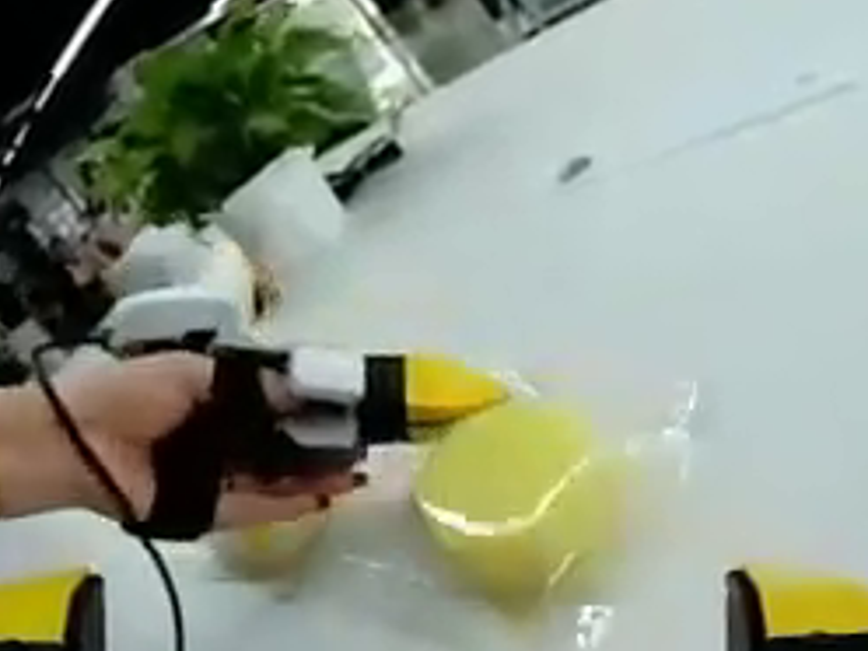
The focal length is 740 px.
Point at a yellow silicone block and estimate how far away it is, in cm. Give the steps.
Pixel: (523, 495)
Edges: (442, 546), (604, 447)
Size in pixels = sqrt((604 - 442)**2 + (546 - 447)**2) = 190 px
True size ~ 7.4 cm
Distance = focal length * true size / size in pixels = 740 * 7.4 / 190 = 28.8 cm
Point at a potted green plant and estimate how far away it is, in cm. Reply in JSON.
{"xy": [257, 92], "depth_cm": 86.4}
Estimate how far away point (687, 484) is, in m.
0.26
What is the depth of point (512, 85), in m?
1.01
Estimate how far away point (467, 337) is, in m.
0.49
